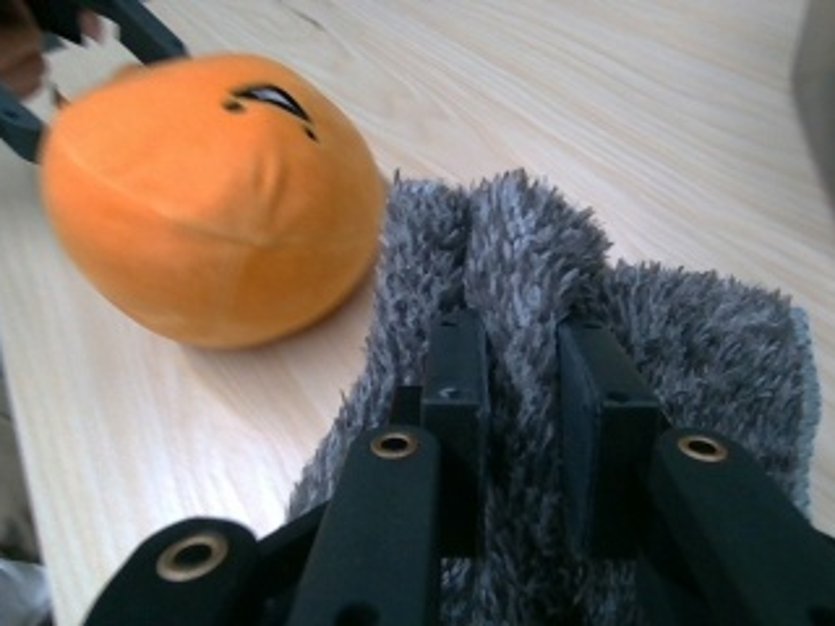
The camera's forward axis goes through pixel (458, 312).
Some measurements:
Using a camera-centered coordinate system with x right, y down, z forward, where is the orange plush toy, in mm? [-77, -39, 178]
